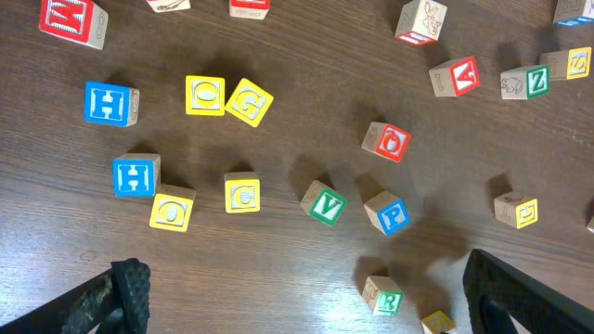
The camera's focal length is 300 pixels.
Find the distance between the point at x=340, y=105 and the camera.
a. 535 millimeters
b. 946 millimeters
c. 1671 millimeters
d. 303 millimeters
d

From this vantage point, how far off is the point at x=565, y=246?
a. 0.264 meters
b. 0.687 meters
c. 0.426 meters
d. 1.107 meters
c

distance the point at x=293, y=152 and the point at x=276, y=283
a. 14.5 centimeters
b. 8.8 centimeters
a

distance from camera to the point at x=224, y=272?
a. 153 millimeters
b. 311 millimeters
b

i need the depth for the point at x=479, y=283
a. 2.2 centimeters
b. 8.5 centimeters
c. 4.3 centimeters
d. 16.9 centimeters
b

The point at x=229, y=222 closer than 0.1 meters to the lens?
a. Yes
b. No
b

